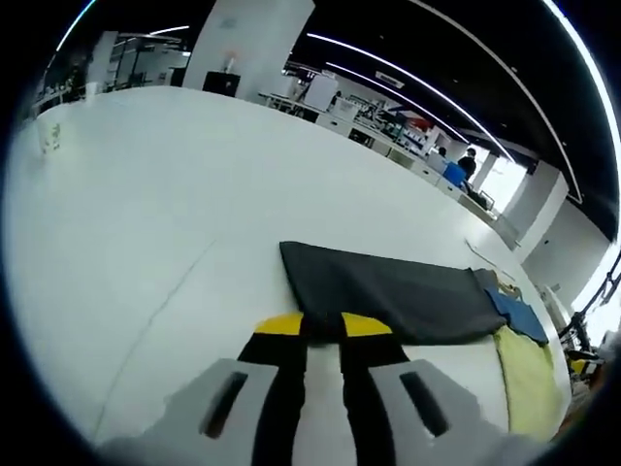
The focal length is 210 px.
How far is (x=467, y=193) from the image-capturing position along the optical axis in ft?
7.34

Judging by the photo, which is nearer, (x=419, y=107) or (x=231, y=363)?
(x=231, y=363)

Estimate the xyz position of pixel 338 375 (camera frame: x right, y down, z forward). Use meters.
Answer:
(0.010, 0.086, 0.095)

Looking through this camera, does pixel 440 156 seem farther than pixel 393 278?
Yes

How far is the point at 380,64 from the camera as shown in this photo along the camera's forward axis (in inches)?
157.29

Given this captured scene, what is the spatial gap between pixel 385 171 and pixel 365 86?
6.20 metres

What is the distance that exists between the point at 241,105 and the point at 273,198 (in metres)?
0.69

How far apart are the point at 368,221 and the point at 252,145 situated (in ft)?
0.78

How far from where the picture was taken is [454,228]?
44.6cm

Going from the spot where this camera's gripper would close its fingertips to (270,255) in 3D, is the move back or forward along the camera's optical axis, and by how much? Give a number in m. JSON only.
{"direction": "forward", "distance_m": 0.027}

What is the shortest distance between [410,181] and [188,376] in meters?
0.75

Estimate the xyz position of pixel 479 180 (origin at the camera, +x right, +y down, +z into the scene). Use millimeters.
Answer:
(4826, -1421, 4678)

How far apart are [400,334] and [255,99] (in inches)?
105.30

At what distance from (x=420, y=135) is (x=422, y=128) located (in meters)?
0.57

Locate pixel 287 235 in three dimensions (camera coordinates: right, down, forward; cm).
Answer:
(-2.9, 0.7, 17.8)

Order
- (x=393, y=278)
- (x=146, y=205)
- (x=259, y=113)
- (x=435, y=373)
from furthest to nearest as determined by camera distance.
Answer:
(x=259, y=113) → (x=393, y=278) → (x=146, y=205) → (x=435, y=373)

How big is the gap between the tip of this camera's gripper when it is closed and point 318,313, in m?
0.006

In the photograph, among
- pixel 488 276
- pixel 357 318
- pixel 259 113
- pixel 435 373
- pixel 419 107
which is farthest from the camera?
pixel 419 107

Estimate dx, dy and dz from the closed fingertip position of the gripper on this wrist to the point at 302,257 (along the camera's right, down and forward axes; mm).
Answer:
(-12, -26, 37)

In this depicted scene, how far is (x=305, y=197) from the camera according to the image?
0.25 metres

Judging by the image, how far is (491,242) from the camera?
1.979 ft

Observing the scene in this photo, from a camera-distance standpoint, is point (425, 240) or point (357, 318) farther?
point (425, 240)

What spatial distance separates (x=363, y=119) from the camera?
5.02 m

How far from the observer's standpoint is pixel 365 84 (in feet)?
16.57

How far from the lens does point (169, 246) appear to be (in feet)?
0.38

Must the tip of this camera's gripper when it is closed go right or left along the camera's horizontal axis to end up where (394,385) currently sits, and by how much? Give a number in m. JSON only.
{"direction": "right", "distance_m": 0.026}

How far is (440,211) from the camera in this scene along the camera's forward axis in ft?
1.68
